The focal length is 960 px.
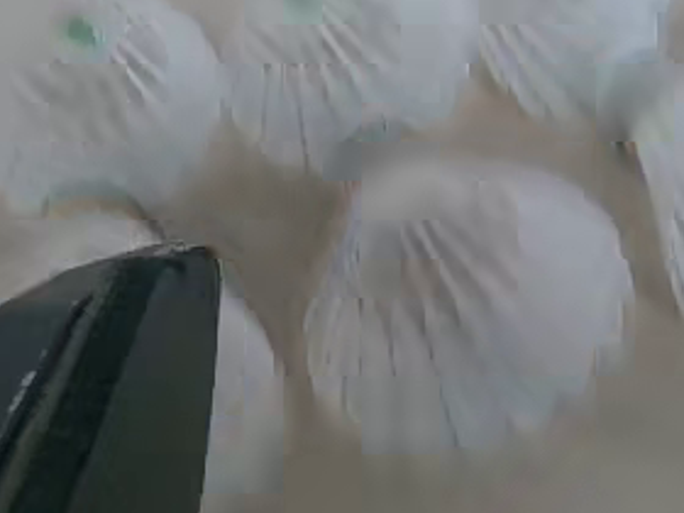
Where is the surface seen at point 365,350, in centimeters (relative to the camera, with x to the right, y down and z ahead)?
(0.5, 1.9, 19.9)

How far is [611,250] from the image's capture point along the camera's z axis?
210mm

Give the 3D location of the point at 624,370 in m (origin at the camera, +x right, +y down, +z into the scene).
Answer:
(0.057, 0.023, 0.192)

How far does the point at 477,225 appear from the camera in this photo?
0.20m

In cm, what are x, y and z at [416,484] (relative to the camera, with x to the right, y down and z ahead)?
(1.4, 4.2, 17.9)

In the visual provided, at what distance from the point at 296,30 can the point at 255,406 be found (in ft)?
0.32

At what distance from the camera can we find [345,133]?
0.773 ft

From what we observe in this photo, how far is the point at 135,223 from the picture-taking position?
0.743ft

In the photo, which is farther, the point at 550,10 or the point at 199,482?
the point at 550,10

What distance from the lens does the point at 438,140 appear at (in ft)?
0.80

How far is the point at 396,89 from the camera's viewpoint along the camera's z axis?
232 millimetres

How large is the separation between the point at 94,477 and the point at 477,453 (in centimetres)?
12.5

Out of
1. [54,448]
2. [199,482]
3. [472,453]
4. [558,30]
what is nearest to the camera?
[54,448]

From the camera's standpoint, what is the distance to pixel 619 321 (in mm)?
200

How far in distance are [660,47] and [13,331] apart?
0.695 ft

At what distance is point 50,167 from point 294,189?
0.06 meters

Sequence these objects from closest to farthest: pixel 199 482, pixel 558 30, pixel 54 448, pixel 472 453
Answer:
1. pixel 54 448
2. pixel 199 482
3. pixel 472 453
4. pixel 558 30

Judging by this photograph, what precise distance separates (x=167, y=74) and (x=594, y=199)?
0.347 ft

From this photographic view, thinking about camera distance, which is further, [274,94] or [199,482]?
[274,94]

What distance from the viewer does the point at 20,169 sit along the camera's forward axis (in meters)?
0.23

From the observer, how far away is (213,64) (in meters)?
0.24

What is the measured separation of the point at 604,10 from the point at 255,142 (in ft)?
0.31
